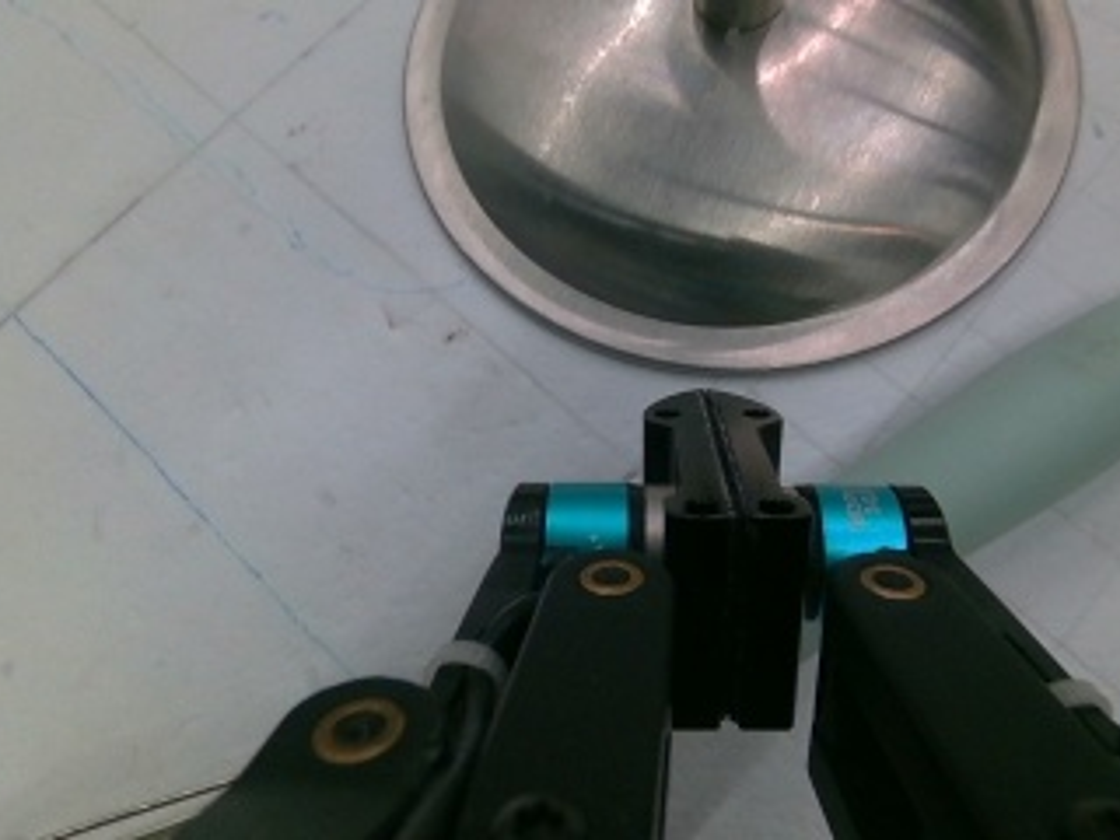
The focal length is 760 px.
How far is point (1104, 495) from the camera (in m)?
0.138
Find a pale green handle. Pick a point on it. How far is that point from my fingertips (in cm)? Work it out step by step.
Where the fingertips would meet: pixel (699, 463), depth ≈ 11.2 cm
Pale green handle: pixel (1069, 404), depth ≈ 12.8 cm
Forward = object depth − fingertip depth = 12.8 − 11.2 = 1.6 cm
Right of the fingertips ≈ 6.5 cm
Down from the fingertips ≈ -0.9 cm
Straight-line distance = √(forward² + right² + down²) = √(1.6² + 6.5² + (-0.9)²) = 6.8 cm
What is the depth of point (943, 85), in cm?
16.0
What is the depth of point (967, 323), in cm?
14.9
